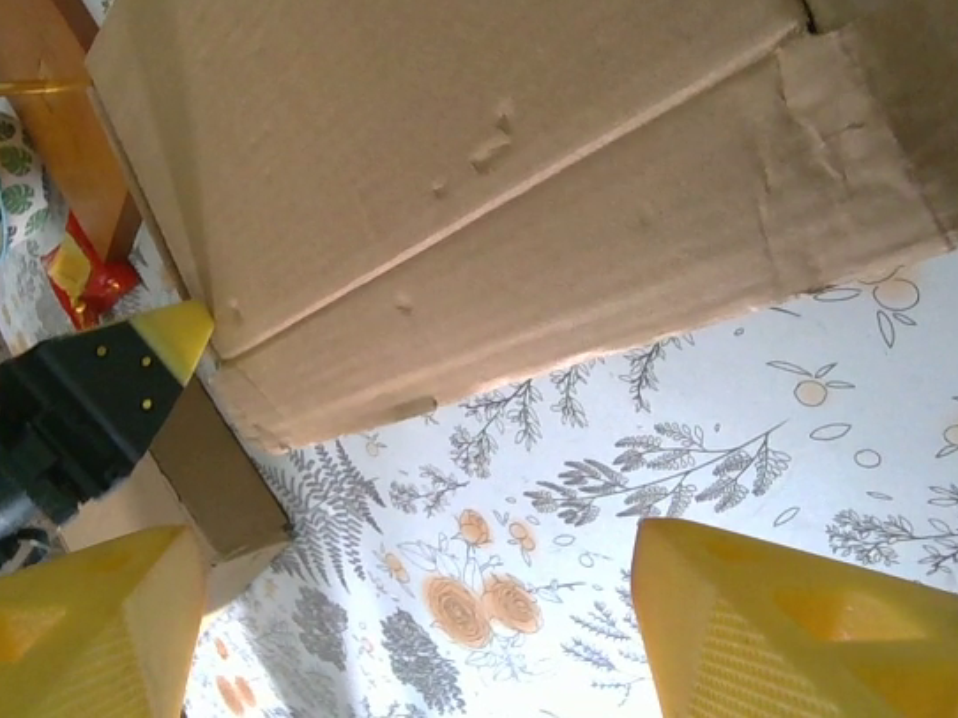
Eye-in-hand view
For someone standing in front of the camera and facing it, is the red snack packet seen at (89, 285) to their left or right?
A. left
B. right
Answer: B
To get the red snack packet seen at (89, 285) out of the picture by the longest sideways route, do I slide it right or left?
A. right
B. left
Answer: A
